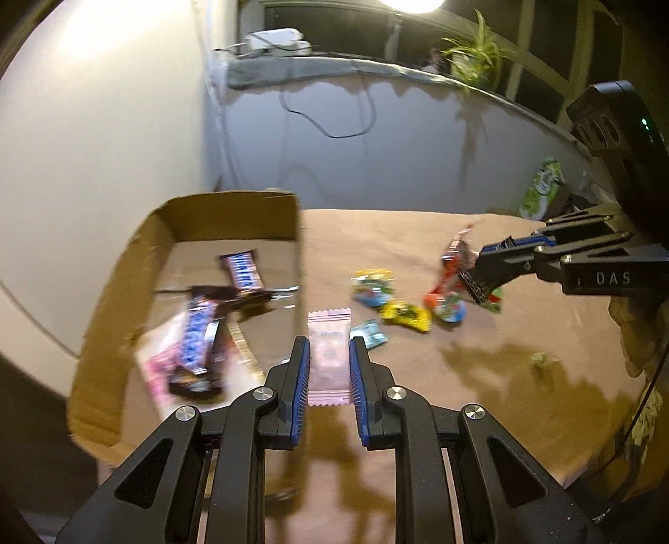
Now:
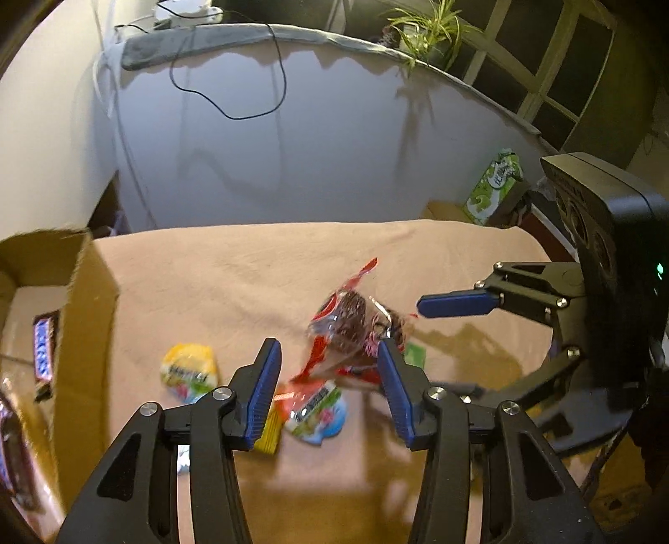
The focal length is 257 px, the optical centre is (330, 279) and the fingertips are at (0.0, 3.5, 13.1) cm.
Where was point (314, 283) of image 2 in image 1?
[432, 244]
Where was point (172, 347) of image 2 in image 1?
[358, 271]
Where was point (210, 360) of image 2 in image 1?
[391, 278]
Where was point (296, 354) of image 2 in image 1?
[429, 280]
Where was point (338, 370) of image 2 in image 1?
[458, 286]
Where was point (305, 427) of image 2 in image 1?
[445, 312]
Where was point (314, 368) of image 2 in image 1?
[445, 281]
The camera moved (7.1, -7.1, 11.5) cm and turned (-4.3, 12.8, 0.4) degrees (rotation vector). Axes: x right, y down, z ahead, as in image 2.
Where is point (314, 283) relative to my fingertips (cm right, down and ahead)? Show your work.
Match in image 1: (432, 244)
Lens distortion: too large to triangulate
Depth: about 20.6 cm
Right of the camera = (x - centre x) * depth / focal length = (314 - 330) * 20.6 / 257 = -1.3 cm
Down from the camera = (y - centre y) * depth / focal length = (283 - 279) * 20.6 / 257 = 0.3 cm
From the fingertips = (right, down, depth) - fingertips = (-1.3, 0.3, 20.6) - (0.0, 3.5, 13.1) = (-1.3, -3.2, 7.5) cm
Between the fingers? no
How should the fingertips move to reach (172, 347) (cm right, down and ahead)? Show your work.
Match in image 1: (358, 271)
Lens distortion: too large to triangulate
Depth: about 13.5 cm
Right of the camera: about -9.9 cm
Down from the camera: about 4.3 cm
From the fingertips = (right, down, depth) - fingertips = (-9.9, 4.3, 13.5) - (0.0, 3.5, 13.1) = (-9.9, 0.8, 0.4) cm
Between the fingers? no
